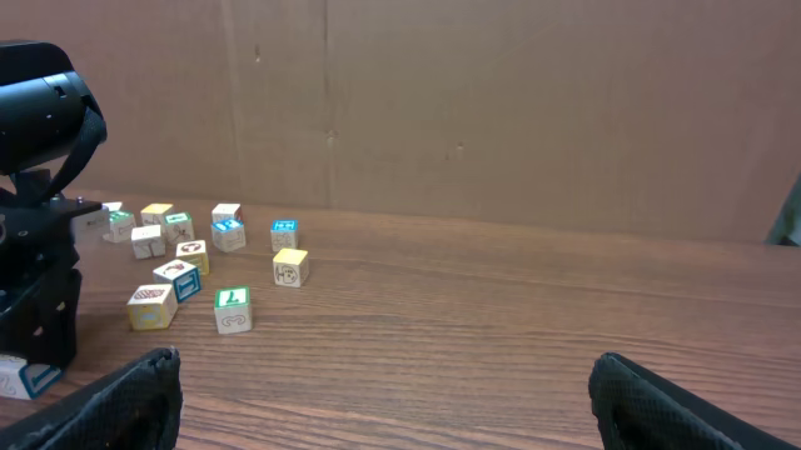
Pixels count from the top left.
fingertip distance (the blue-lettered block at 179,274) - 38 cm
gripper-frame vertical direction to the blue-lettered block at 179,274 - Down
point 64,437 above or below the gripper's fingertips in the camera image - Below
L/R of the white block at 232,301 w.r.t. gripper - Left
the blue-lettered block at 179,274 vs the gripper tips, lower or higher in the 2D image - Higher
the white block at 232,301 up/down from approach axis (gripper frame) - Down by 15 cm
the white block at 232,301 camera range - 37 cm
